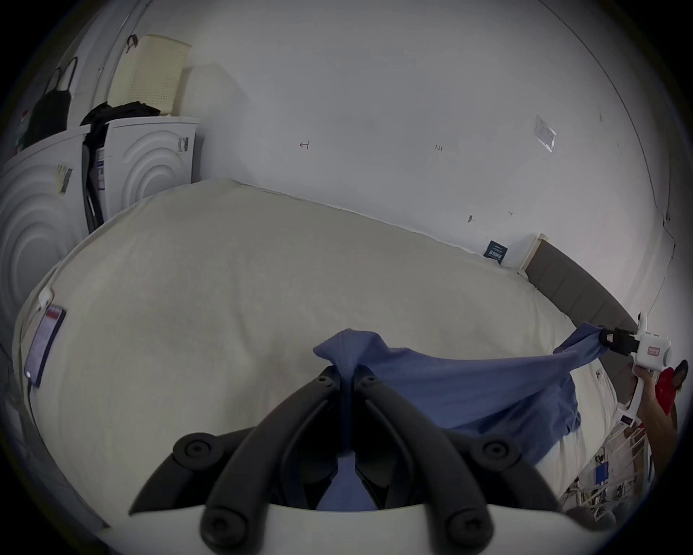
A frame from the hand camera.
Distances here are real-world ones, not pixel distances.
Operator: What is the direct line distance between the spot at pixel column 269, row 148 and the spot at pixel column 376, row 198?
Robot: 24.5 in.
Operator: what is distance of the spot at pixel column 268, row 311 to the camera
Robot: 11.8 in.
Operator: Of the spot at pixel column 328, row 195 and the spot at pixel column 371, row 232, is the latter farther from the camera? (yes/no)
Robot: No.
Operator: Give an estimate of the distance between the spot at pixel column 371, row 232 and the spot at pixel column 268, row 311.
Robot: 21.1 in.
Operator: Let me check the distance from the spot at pixel column 328, row 195 to the spot at pixel column 365, row 180.
Robot: 8.1 in.
Operator: what is distance of the spot at pixel column 376, row 198 to the camera
Robot: 39.4 in.
